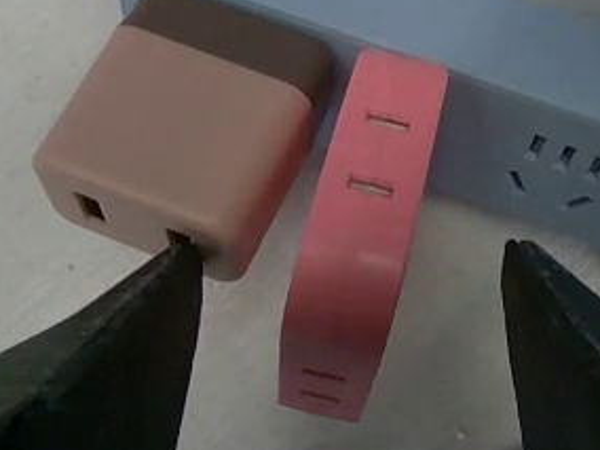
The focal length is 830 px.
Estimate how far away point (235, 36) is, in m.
0.156
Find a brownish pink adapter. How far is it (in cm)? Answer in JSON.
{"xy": [182, 142], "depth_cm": 14.3}
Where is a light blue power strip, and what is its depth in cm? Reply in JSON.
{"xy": [556, 102], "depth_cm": 15.5}
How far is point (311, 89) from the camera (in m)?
0.154
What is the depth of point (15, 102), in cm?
20.9
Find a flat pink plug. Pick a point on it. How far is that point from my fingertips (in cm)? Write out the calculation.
Where the fingertips would meet: at (354, 253), depth ≈ 14.8 cm
Flat pink plug: at (360, 237), depth ≈ 12.5 cm
Forward = object depth - fingertip depth = 12.5 - 14.8 = -2.3 cm
Right of the fingertips ≈ 0.2 cm
Down from the fingertips ≈ -0.6 cm
Straight-line distance = √(forward² + right² + down²) = √((-2.3)² + 0.2² + (-0.6)²) = 2.4 cm
